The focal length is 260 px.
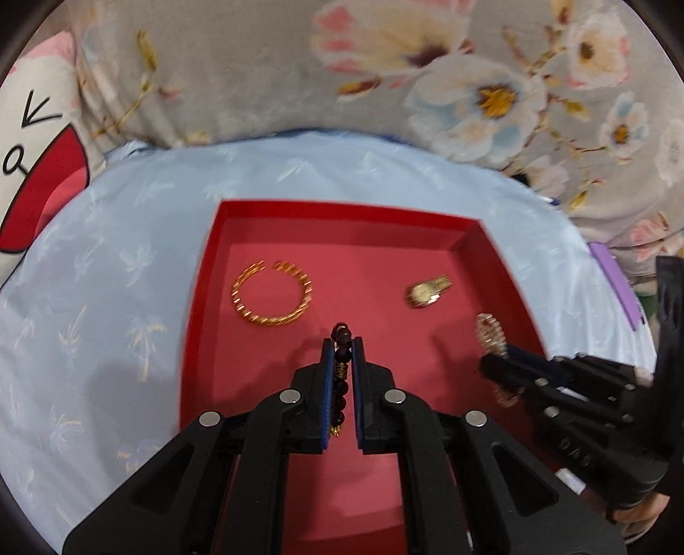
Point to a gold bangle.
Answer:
[272,295]

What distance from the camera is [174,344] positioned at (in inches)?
6.12

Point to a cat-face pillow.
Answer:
[34,141]

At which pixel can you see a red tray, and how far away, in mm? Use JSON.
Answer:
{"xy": [201, 273], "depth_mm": 143}

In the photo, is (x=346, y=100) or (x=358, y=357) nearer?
(x=358, y=357)

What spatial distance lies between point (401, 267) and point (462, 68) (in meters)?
0.278

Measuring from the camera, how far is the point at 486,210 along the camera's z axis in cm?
30.0

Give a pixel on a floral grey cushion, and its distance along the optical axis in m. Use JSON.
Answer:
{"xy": [427, 86], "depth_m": 0.264}

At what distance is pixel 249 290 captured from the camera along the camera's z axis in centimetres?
19.3

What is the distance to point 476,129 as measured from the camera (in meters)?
0.318

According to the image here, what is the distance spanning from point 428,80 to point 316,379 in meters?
0.358

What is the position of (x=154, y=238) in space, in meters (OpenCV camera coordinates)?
(-0.175, -0.037, 0.198)

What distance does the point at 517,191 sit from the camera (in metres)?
0.362

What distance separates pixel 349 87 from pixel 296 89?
6.9 cm

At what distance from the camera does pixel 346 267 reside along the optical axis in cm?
22.4

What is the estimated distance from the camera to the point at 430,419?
0.198 feet

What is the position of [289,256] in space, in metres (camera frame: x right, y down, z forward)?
(-0.045, -0.018, 0.219)

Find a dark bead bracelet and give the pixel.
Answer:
[341,376]

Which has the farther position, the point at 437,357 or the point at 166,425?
the point at 437,357

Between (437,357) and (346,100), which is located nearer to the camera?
(437,357)

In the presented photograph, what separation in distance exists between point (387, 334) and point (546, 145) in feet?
1.441

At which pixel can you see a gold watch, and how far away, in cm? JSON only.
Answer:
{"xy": [427, 291], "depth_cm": 21.3}

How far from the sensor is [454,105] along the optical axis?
0.937 feet
